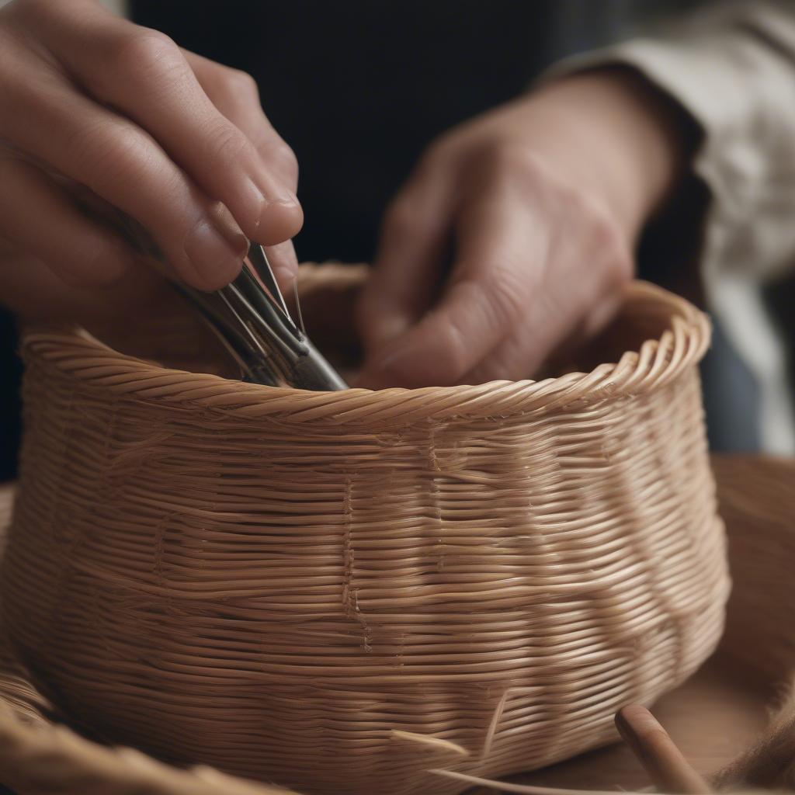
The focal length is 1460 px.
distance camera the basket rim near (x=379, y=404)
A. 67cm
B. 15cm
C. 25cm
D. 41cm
D. 41cm
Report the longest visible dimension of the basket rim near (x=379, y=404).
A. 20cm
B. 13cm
A. 20cm
